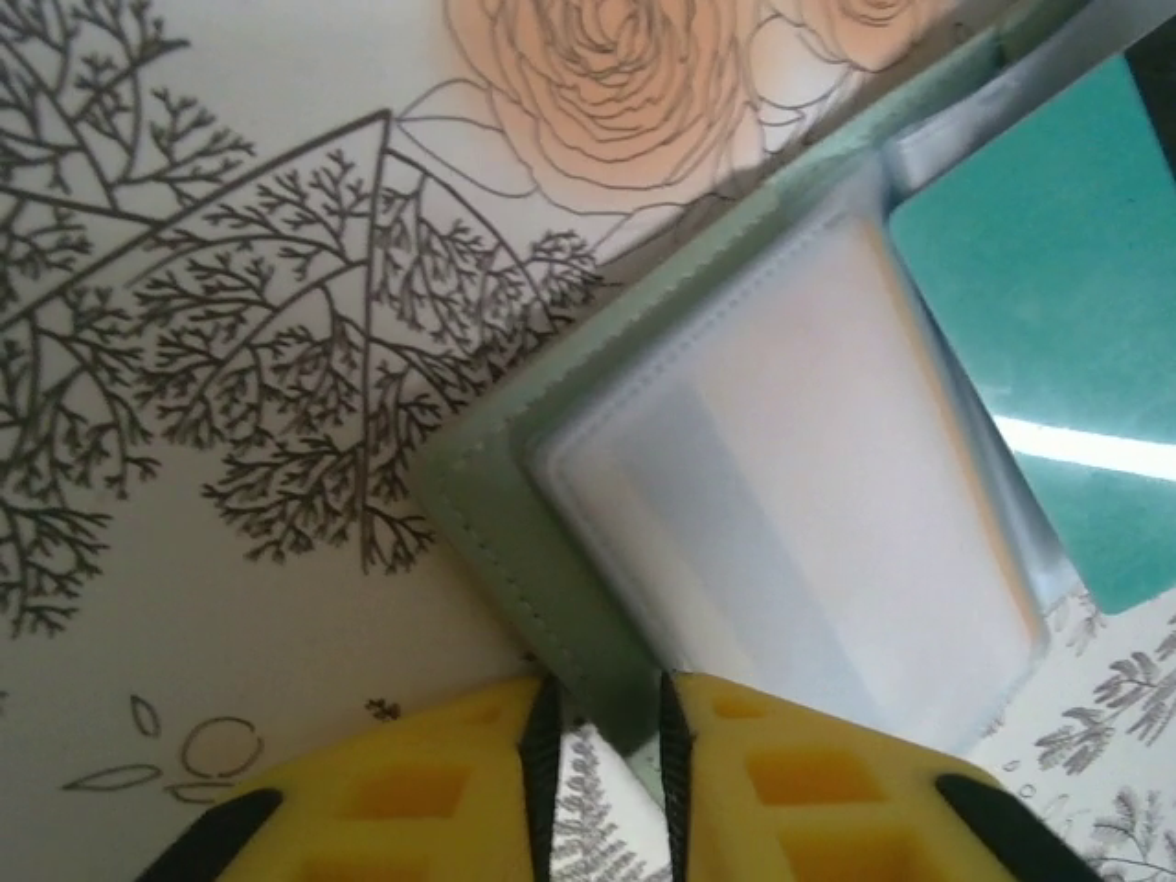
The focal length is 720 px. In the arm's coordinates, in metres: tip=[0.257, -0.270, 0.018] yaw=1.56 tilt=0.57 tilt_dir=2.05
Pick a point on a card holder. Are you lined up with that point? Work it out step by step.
Card holder: pixel (506, 552)
Going straight down, the gripper lands at: (608, 704)
Offset right in the picture: about -0.013 m
Offset up in the picture: about 0.023 m
Picture right, in the arm's axes = (cos(yaw), sin(yaw)) = (cos(1.56), sin(1.56)) = (0.011, 1.000)
Picture up, in the arm's axes = (-sin(yaw), cos(yaw)) = (-1.000, 0.011)
Move = offset right * picture right + offset up * picture up = -0.013 * (0.011, 1.000) + 0.023 * (-1.000, 0.011) = (-0.023, -0.013) m
New position = tip + move = (0.257, -0.270) + (-0.023, -0.013) = (0.234, -0.283) m
Distance to move = sqrt((-0.023)^2 + (-0.013)^2) = 0.026 m
Lined up (within 0.02 m)? 0.026 >= 0.02, so no
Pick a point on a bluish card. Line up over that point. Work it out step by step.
Bluish card: pixel (1048, 313)
Going straight down, the gripper lands at: (608, 704)
Offset right in the picture: about 0.062 m
Offset up in the picture: about 0.049 m
Picture right, in the arm's axes = (cos(yaw), sin(yaw)) = (cos(1.56), sin(1.56)) = (0.011, 1.000)
Picture up, in the arm's axes = (-sin(yaw), cos(yaw)) = (-1.000, 0.011)
Move = offset right * picture right + offset up * picture up = 0.062 * (0.011, 1.000) + 0.049 * (-1.000, 0.011) = (-0.048, 0.063) m
New position = tip + move = (0.257, -0.270) + (-0.048, 0.063) = (0.209, -0.207) m
Distance to move = sqrt((-0.048)^2 + 0.063^2) = 0.079 m
Lined up already (within 0.02 m)? 0.079 >= 0.02, so no
